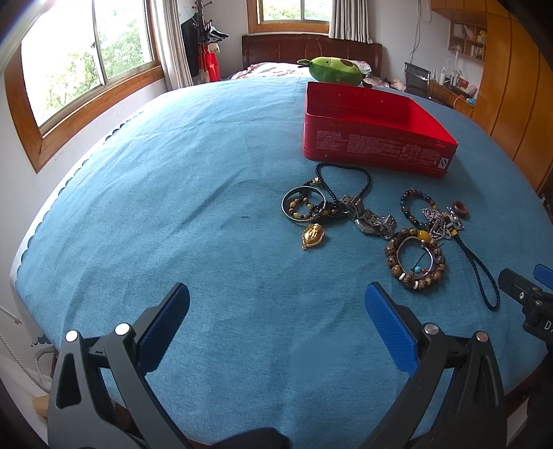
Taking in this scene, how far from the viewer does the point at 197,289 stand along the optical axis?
0.179 meters

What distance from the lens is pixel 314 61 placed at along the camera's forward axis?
540mm

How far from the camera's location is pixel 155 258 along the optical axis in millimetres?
199

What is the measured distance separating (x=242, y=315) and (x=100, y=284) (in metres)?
0.178

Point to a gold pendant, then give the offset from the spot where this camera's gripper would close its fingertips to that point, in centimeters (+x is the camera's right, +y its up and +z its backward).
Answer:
(313, 236), offset (3.5, 2.6, -7.4)

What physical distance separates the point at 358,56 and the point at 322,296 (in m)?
3.016

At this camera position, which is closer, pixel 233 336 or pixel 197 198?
pixel 233 336

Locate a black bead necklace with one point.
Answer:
[342,180]

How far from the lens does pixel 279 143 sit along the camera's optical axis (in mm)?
323

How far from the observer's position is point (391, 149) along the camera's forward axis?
25.6cm

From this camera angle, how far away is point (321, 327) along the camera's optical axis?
0.155 meters

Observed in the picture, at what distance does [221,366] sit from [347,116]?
48.4cm

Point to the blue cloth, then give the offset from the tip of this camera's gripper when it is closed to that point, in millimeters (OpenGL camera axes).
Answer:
(173, 193), offset (-139, 80, -129)

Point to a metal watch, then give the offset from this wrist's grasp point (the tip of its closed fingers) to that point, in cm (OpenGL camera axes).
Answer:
(375, 221), offset (10.5, 4.1, -8.0)

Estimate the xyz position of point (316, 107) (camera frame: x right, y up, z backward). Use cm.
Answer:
(8.7, 26.9, -41.6)

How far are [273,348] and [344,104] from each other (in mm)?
482

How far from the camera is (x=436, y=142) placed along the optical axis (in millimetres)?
226

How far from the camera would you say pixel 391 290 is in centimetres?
17.0

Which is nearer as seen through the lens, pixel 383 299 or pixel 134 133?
pixel 383 299

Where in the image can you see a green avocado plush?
[334,71]

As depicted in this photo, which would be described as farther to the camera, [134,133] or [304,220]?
[134,133]

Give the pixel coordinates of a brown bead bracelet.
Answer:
(415,264)

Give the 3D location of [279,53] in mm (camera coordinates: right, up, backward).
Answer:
(28, 2230, -2056)
